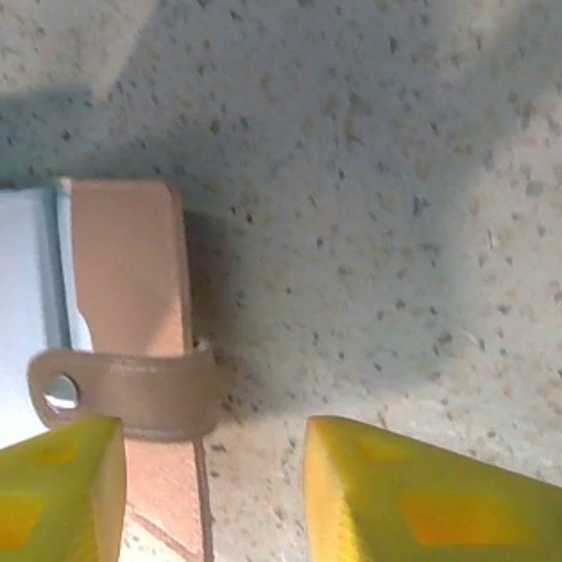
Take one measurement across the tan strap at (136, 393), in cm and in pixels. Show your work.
Physical span ≈ 4.8 cm
Opposite edges: (32, 399), (218, 390)
Apparent span = √((218 - 32)² + (399 - 390)²) = 186 px
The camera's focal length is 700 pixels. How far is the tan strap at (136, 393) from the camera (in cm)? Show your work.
Distance from the camera = focal length × physical span / apparent span = 700 × 4.8 / 186 = 18.1 cm
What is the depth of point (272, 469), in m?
0.20
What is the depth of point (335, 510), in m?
0.07
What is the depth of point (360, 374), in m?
0.18
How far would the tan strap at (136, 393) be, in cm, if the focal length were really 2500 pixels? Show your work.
Distance from the camera = focal length × physical span / apparent span = 2500 × 4.8 / 186 = 64.5 cm
